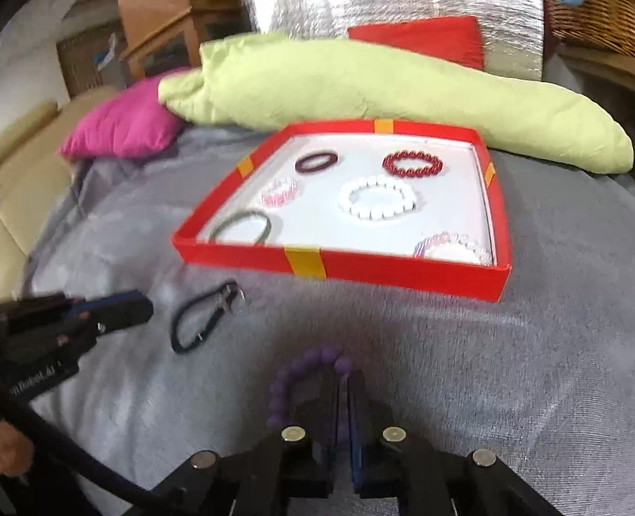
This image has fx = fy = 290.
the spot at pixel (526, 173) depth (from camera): 28.2 centimetres
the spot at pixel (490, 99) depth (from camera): 28.4 centimetres
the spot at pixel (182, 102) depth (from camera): 50.4 centimetres
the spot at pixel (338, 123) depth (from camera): 38.2 centimetres
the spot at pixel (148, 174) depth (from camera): 57.7 centimetres
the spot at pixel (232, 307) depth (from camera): 20.1 centimetres
